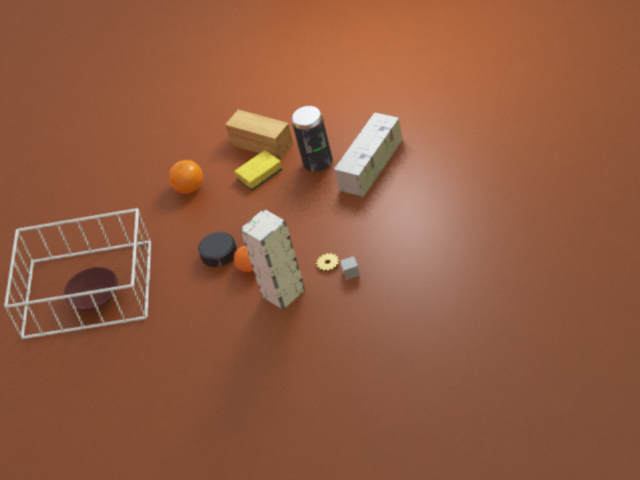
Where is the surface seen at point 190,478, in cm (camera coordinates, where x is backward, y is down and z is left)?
(-273.6, 47.1, 25.6)

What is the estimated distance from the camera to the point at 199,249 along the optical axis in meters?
3.13

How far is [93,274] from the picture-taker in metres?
3.16

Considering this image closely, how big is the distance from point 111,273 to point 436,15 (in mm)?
1132

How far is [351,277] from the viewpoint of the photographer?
302.7 centimetres

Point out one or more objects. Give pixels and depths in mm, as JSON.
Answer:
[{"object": "box", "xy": [368, 154], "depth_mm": 3195}, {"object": "bowl", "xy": [91, 283], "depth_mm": 3159}]

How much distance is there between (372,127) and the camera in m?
3.26

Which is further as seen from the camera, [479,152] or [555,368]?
[479,152]

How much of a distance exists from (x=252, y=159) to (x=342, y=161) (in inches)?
9.75

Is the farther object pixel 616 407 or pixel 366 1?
pixel 366 1

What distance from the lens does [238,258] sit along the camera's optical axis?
3069 mm

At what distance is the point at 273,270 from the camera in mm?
2921

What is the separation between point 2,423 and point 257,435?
56.5 centimetres

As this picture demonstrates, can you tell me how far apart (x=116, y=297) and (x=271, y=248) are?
0.44 m

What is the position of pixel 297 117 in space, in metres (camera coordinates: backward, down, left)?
(-3.206, -0.283, 0.052)

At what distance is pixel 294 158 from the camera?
3.34m

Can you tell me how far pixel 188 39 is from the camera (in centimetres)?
375.7

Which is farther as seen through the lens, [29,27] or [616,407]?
[29,27]
